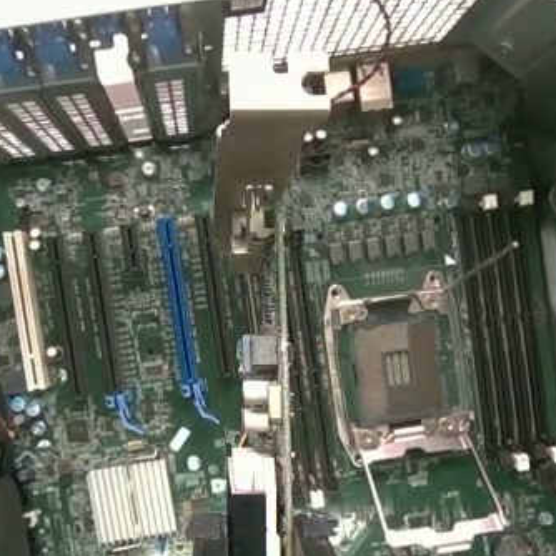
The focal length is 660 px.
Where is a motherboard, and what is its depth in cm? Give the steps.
Position in the image: (122, 337)
Endpoints: (13, 416), (548, 320)
Apparent size = sqrt((548 - 13)^2 + (416 - 320)^2) = 544 px
Real size: about 30.5 cm
Depth = focal length * real size / apparent size = 660 * 30.5 / 544 = 37.0 cm
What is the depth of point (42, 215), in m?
0.358
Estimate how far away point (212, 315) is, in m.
0.361
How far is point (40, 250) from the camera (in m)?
0.356
